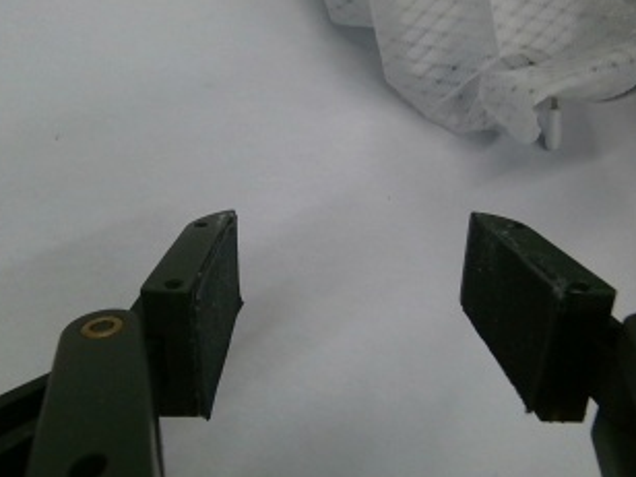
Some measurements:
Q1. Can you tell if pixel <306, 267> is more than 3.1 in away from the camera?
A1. Yes

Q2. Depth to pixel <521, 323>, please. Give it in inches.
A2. 3.2

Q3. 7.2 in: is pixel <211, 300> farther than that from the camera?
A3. No

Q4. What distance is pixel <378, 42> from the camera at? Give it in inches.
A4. 7.4

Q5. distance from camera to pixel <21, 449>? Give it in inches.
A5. 2.4

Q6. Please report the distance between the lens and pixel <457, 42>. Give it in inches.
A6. 7.1

